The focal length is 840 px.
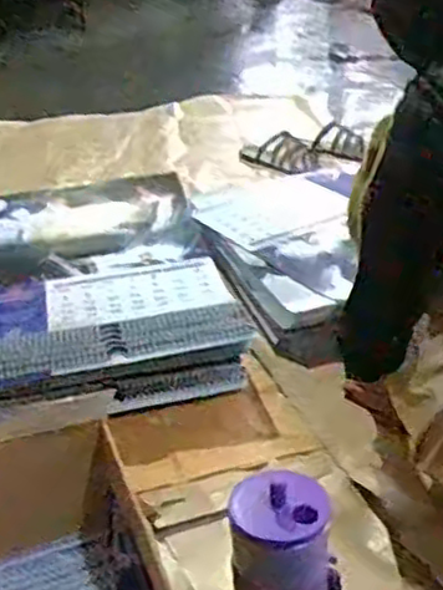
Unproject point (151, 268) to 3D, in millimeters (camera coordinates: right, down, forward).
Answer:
(-117, -44, 1395)

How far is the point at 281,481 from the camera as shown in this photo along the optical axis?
0.692 metres

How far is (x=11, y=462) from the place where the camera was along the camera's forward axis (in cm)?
93.9

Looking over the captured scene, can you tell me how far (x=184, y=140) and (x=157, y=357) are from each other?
113.2 cm

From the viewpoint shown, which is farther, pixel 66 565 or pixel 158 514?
pixel 158 514

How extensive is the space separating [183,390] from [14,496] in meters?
0.288

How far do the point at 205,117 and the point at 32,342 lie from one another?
1.252m

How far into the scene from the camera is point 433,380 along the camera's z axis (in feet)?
2.976

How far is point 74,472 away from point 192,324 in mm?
290

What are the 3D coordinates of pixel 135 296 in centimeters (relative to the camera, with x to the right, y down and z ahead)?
(-13.8, 0.3, 133.6)

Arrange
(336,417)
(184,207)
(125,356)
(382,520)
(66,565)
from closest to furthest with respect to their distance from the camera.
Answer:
1. (66,565)
2. (382,520)
3. (125,356)
4. (336,417)
5. (184,207)

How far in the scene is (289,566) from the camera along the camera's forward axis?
687mm

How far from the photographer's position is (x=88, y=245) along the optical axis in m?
1.465

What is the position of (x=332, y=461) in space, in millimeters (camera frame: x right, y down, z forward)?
(140, 209, 1045)

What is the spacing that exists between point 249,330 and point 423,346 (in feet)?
1.073

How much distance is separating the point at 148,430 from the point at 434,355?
43.0 cm

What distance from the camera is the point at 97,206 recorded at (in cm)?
161.1

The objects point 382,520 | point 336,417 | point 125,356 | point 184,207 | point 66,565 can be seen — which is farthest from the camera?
point 184,207

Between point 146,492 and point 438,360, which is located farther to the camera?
point 146,492

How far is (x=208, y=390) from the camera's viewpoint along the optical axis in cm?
117.4

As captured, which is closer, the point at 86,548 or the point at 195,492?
the point at 86,548

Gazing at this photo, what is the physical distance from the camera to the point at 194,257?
4.510ft

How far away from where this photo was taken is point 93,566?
86.8 centimetres
